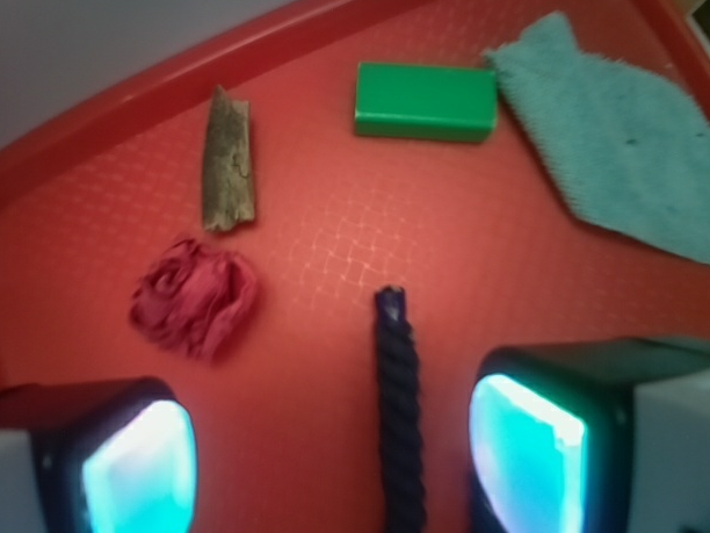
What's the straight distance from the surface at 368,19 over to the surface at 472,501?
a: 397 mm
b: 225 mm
b
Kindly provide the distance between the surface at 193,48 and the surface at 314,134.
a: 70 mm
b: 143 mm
a
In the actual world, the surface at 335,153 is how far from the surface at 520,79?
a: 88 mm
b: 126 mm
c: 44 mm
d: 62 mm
a
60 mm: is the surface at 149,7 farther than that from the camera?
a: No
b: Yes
b
